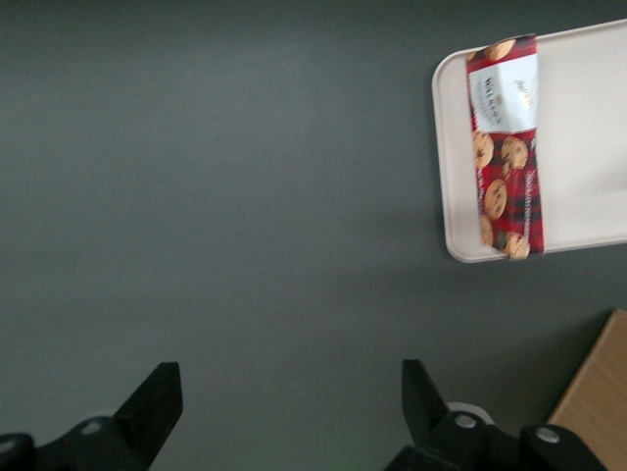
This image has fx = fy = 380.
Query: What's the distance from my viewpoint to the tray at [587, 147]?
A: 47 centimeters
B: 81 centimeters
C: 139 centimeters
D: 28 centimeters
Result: A
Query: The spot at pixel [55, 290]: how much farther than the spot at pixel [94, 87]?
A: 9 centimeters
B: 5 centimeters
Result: A
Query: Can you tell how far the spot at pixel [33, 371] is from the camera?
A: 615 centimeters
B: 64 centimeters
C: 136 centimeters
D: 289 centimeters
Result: B
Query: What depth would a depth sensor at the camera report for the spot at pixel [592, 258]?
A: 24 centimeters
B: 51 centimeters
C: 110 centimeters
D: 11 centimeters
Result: B
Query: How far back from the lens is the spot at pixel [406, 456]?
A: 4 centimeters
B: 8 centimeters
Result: B
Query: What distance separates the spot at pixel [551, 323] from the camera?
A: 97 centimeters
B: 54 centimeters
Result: B
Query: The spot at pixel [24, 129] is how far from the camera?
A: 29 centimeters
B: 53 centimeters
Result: B
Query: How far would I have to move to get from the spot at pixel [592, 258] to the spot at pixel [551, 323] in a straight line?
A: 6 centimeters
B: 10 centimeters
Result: B
